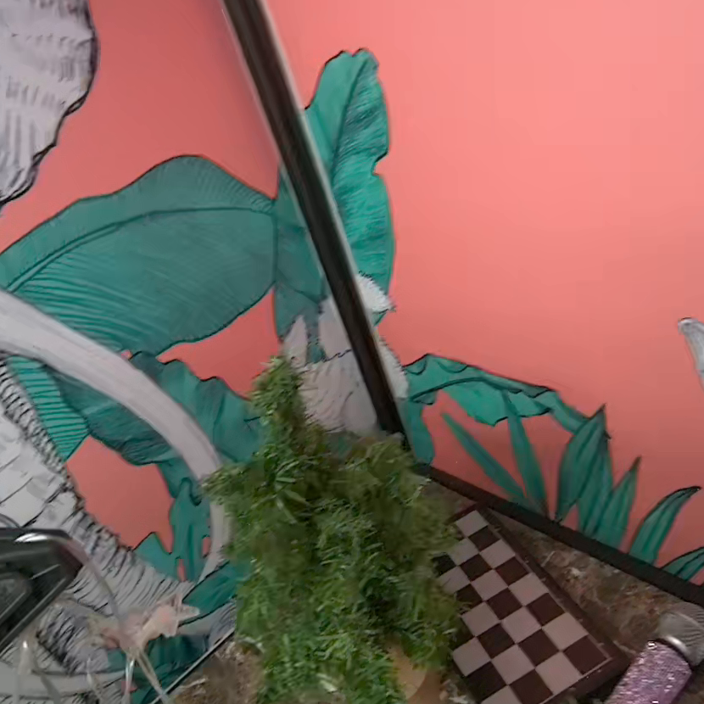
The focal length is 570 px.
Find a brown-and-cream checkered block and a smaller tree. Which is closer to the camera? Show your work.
Brown-and-cream checkered block: at (531, 658), depth ≈ 58.3 cm
Smaller tree: at (344, 528), depth ≈ 44.3 cm
Compare the depths: 44.3 < 58.3
Answer: smaller tree
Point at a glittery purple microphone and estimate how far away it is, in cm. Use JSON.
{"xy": [650, 687], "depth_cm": 51.5}
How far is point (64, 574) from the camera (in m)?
0.18
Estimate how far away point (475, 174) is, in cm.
57.5
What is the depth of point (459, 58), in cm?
52.1
